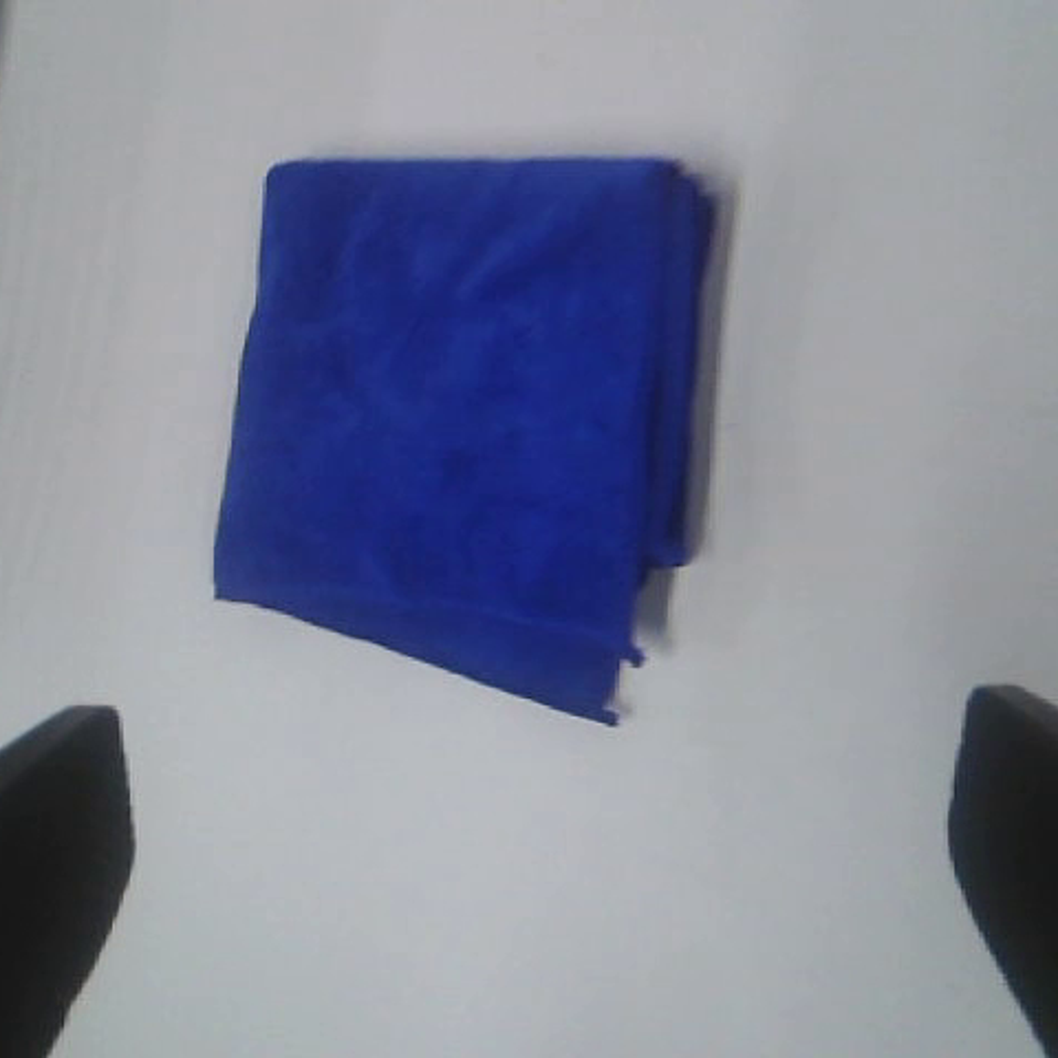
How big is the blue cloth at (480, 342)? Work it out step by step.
True span ≈ 17.1 cm
Endpoints: (435, 662), (506, 162)
Apparent span = √((506 - 435)² + (662 - 162)²) = 505 px
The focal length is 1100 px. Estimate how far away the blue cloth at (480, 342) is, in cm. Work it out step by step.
Depth = focal length · true span / apparent span = 1100 · 17.1 / 505 = 37.2 cm
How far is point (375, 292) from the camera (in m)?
0.389
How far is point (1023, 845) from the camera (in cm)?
10.7
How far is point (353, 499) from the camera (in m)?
0.388
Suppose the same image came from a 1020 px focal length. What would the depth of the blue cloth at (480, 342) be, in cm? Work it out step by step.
Depth = focal length · true span / apparent span = 1020 · 17.1 / 505 = 34.5 cm
